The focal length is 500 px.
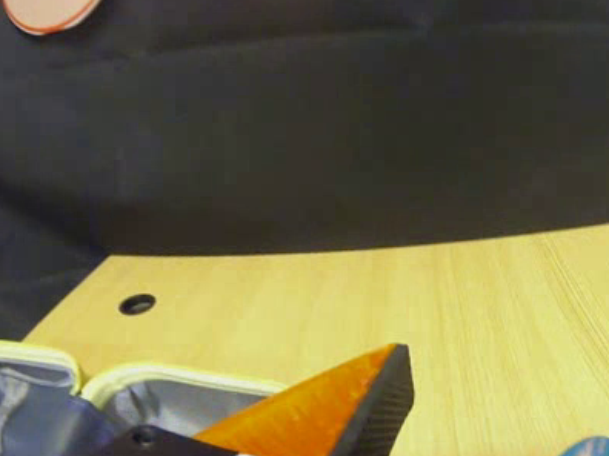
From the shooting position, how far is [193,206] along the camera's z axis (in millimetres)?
672

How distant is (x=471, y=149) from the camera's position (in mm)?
546

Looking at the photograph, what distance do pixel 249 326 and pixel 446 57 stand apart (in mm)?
404

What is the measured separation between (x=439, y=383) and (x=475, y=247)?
259 mm

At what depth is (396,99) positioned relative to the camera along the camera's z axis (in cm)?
53.3

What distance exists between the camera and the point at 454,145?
0.547m

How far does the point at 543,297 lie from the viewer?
47.3 centimetres

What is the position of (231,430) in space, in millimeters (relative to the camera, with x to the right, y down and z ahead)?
(-25, 59, 120)

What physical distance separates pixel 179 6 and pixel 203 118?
153mm

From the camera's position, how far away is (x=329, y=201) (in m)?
0.620

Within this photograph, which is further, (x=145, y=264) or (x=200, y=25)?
(x=145, y=264)

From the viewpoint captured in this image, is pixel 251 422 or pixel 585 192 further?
pixel 585 192

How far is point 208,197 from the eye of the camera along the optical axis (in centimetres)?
65.6

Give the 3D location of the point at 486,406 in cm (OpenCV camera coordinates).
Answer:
(13.2, 17.2, 36.7)

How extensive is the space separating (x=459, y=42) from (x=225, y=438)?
0.499 meters

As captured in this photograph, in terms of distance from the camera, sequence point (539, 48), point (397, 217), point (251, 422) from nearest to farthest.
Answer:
point (251, 422), point (539, 48), point (397, 217)

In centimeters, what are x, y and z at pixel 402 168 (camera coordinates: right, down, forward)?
(11.7, -8.2, 57.8)

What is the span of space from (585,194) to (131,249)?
66.7 cm

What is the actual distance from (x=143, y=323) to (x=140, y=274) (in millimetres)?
133

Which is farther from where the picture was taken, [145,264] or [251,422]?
[145,264]

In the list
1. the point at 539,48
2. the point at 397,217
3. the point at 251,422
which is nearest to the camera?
the point at 251,422

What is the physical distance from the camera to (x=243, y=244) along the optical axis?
0.691m

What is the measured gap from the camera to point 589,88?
0.468 metres
